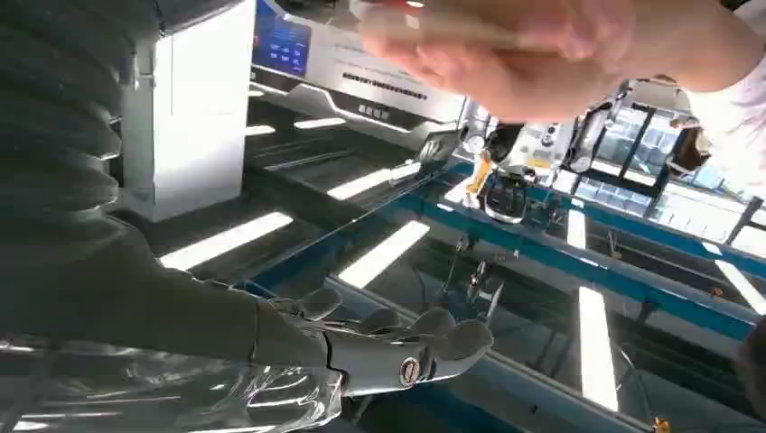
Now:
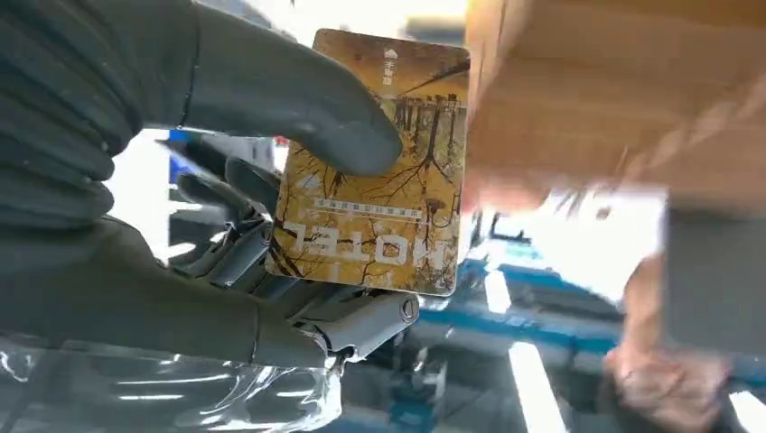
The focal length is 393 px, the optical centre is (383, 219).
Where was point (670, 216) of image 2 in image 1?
out of view
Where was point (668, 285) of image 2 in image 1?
out of view
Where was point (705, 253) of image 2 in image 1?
out of view
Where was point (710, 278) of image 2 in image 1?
out of view
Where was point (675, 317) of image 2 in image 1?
out of view
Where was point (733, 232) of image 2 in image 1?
out of view
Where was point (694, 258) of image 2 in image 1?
out of view
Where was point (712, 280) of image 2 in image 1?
out of view
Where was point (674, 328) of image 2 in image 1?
out of view
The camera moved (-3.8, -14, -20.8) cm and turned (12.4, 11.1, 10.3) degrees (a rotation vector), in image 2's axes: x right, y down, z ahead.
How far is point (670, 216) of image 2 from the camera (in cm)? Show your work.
In image 1: out of view, so can't triangulate
Depth ≈ 25.3 cm
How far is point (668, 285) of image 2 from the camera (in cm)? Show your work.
In image 1: out of view, so can't triangulate
Depth ≈ 24.4 cm
